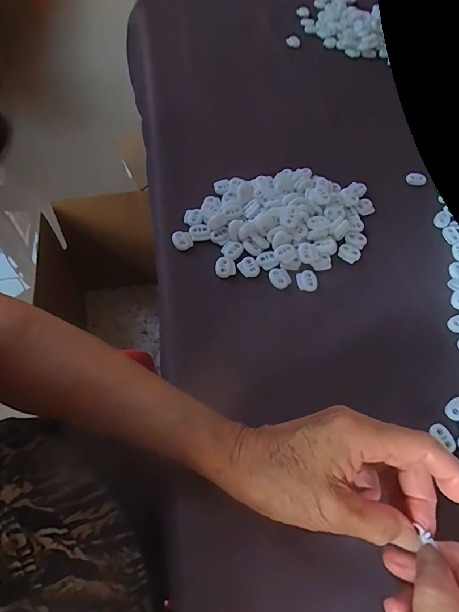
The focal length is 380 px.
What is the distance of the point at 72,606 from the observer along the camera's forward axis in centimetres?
23.1

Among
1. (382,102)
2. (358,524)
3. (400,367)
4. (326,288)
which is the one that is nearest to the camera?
(358,524)

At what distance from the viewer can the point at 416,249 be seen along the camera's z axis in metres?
0.40

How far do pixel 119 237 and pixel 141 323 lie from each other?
8.39 inches

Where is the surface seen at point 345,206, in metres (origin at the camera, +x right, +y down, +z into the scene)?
(0.127, -0.108, 0.414)

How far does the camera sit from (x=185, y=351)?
1.167 feet

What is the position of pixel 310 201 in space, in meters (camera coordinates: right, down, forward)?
(0.087, -0.112, 0.407)

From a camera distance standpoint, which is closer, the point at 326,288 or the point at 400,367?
the point at 400,367

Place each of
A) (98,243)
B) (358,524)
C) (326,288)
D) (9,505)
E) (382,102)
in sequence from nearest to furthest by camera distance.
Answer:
(358,524), (9,505), (326,288), (382,102), (98,243)

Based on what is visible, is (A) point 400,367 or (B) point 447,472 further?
(A) point 400,367

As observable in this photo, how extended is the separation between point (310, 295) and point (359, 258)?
0.07 metres

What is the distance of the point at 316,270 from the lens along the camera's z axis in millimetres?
378

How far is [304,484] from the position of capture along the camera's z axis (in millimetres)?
213

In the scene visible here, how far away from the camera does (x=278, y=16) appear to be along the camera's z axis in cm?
59.1

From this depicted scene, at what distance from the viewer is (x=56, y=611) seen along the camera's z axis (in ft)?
0.73

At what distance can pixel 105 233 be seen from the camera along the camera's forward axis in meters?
0.76

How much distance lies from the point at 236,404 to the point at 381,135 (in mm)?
540

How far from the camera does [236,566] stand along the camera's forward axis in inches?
10.61

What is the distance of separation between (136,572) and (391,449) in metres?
0.21

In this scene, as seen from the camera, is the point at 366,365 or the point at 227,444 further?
the point at 366,365

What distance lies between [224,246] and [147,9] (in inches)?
19.61

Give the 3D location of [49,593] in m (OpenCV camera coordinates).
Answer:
(-0.108, 0.172, 0.228)

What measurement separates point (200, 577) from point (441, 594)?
15.5cm
